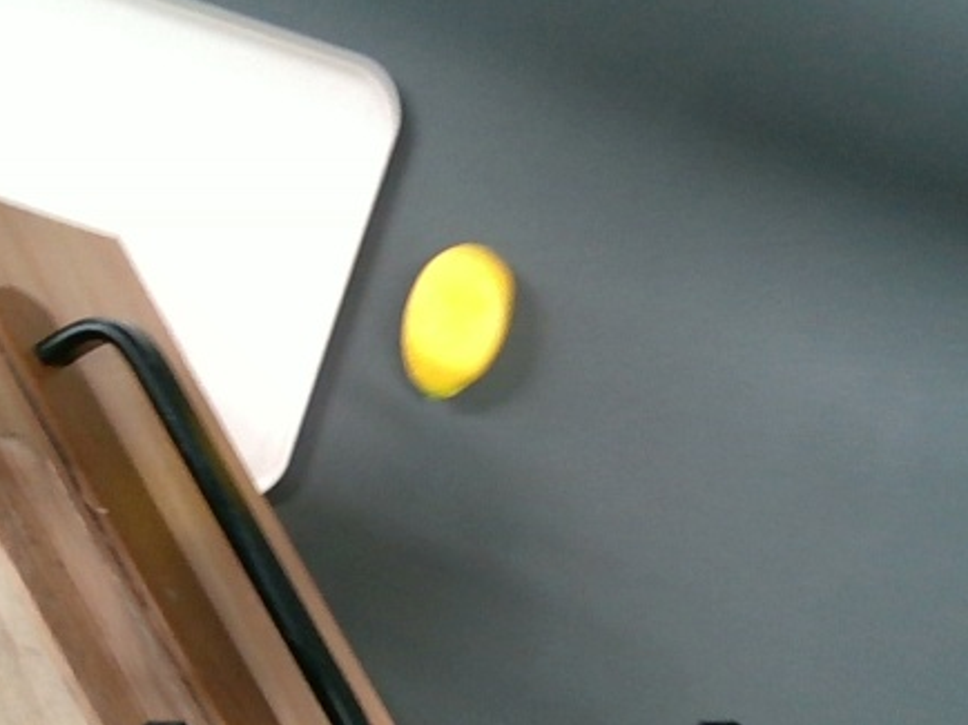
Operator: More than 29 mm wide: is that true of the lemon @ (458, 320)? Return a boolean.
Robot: True
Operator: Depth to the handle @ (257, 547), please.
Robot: 187 mm.
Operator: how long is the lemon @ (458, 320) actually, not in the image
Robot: 85 mm.
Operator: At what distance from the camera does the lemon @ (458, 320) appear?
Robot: 460 mm.
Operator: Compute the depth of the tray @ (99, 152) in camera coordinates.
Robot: 517 mm.
